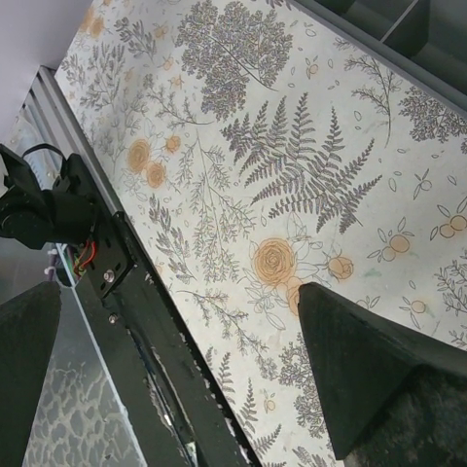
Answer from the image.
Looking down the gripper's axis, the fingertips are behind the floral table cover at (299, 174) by 0.176 meters.
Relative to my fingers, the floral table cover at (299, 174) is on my right.
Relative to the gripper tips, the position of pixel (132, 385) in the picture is lower.
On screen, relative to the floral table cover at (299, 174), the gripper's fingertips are lower.
